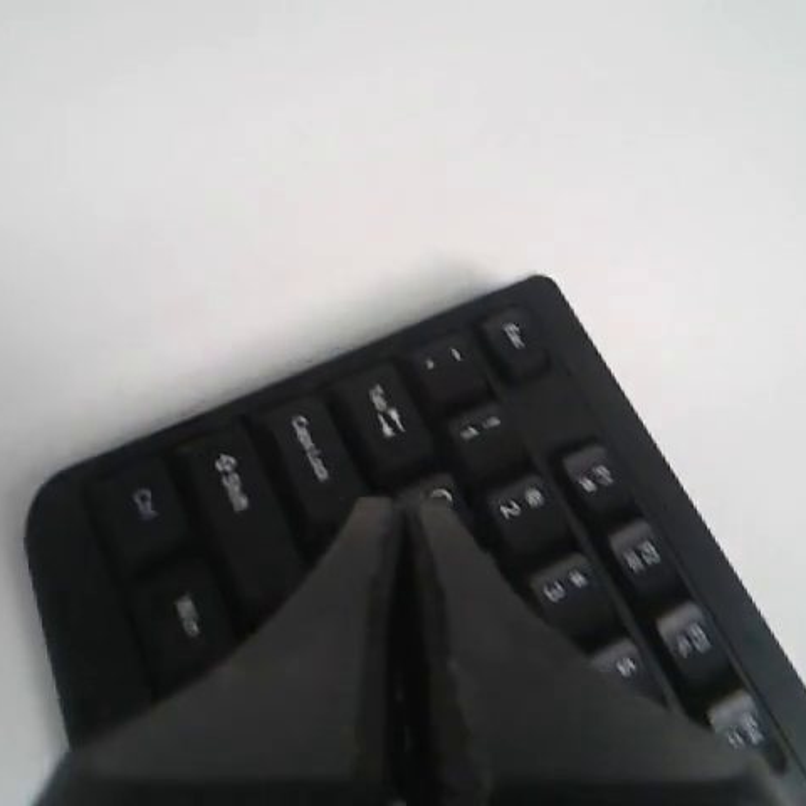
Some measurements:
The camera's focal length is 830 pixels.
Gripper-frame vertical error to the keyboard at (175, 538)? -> 0.023 m down.
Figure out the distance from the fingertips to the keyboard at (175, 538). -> 0.075 m.
